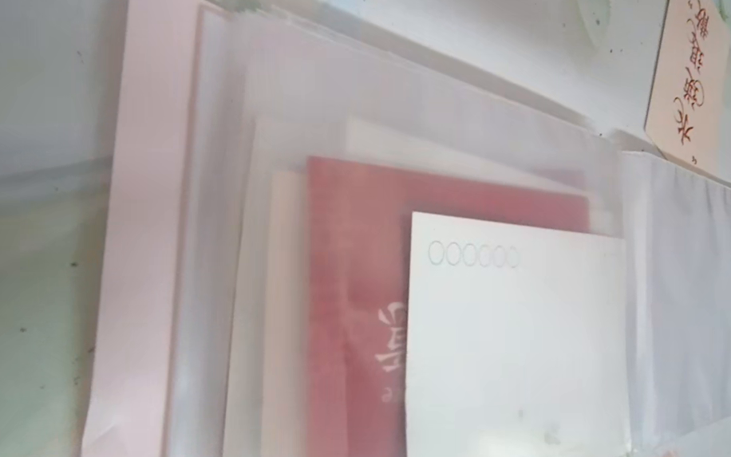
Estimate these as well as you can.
From the lens, the crisp cream card at x=517, y=361 is about 0.20 m away.
From the lens, the loose cream card at x=686, y=65 is about 0.34 m away.
From the lens, the red card at x=368, y=304 is about 0.17 m away.
From the lens, the point at x=405, y=72 is about 0.20 m away.
From the lens, the point at x=657, y=451 is about 0.29 m away.
From the lens, the point at x=365, y=1 is about 0.19 m away.
The album cover at x=140, y=262 appears at a camera distance of 0.14 m.
The actual distance between the album cover at x=140, y=262 and the red card at x=368, y=304 is close to 0.06 m.
